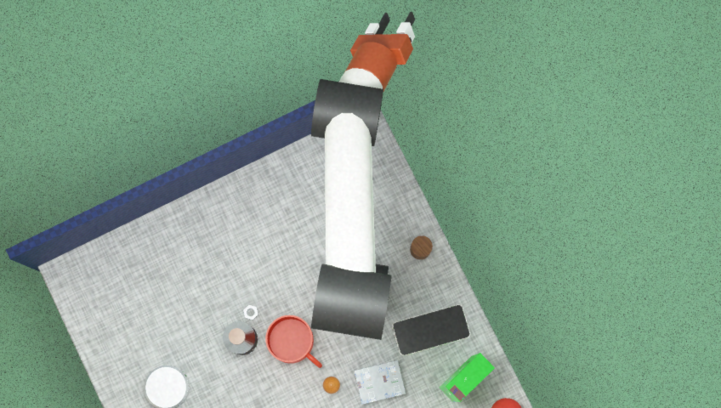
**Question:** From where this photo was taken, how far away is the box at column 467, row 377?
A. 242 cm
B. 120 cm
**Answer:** A

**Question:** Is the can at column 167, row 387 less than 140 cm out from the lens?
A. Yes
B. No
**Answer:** B

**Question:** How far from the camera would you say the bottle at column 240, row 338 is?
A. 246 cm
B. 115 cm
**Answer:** A

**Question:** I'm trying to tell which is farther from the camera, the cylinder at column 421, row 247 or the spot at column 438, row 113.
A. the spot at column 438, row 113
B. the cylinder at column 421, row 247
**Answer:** A

